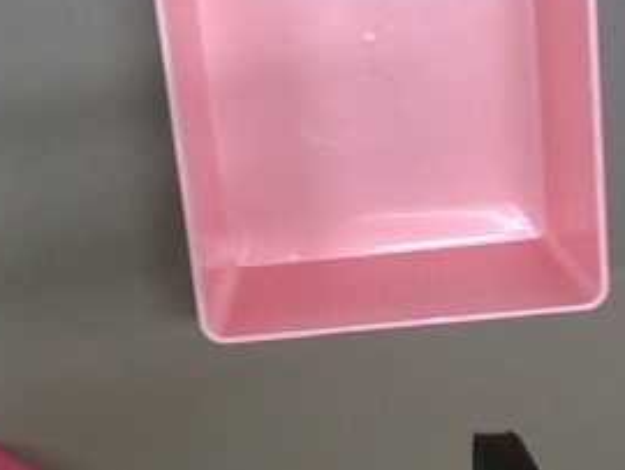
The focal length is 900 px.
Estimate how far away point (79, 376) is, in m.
0.657
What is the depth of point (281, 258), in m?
0.631
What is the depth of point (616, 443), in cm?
65.0
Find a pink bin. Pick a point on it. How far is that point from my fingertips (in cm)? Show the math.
Where the fingertips would meet: at (209, 448), depth ≈ 16.4 cm
Pink bin: at (577, 26), depth ≈ 51.3 cm
Ahead = object depth - fingertip depth = 51.3 - 16.4 = 34.9 cm
Right of the fingertips ≈ 18.8 cm
Down from the fingertips ≈ -11.4 cm
Straight-line distance = √(ahead² + right² + down²) = √(34.9² + 18.8² + (-11.4)²) = 41.2 cm
